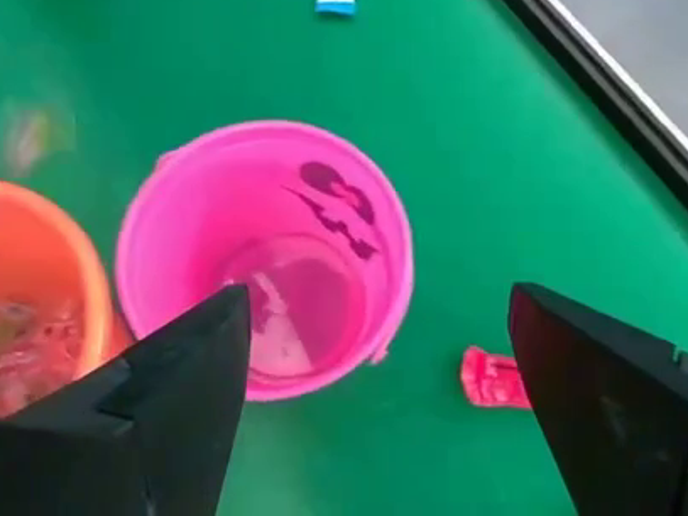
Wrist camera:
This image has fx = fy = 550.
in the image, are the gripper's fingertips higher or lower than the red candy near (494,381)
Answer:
Higher
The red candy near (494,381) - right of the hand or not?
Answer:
Yep
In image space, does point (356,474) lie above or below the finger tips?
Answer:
Below
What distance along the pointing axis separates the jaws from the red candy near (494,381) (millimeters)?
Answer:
187
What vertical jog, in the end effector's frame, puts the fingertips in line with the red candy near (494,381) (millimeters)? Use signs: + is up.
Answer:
-162
